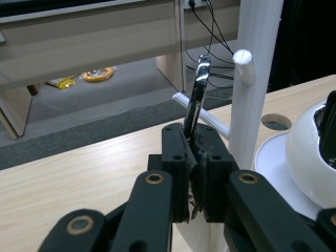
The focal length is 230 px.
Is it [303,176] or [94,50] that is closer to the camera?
[303,176]

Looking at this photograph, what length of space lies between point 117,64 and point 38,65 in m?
0.432

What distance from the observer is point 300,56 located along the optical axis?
124.8 centimetres

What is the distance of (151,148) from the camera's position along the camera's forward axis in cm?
36.7

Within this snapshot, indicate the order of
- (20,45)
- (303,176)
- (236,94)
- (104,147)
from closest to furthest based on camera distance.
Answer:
(236,94)
(303,176)
(104,147)
(20,45)

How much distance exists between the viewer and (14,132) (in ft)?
4.409

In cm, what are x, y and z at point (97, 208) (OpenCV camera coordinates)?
(-8.9, 10.3, 28.5)

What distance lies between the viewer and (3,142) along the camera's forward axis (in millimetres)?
1348

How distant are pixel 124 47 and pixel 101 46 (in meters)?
0.136

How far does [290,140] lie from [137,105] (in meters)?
1.426

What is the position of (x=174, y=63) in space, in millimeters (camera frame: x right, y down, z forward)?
(49, -453, 1653)

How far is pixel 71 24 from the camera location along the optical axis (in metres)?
1.192

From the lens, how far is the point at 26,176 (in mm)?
335

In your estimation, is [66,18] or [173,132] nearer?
[173,132]

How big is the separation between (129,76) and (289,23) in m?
1.283

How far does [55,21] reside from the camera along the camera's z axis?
1154mm

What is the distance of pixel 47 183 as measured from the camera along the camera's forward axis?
324 mm
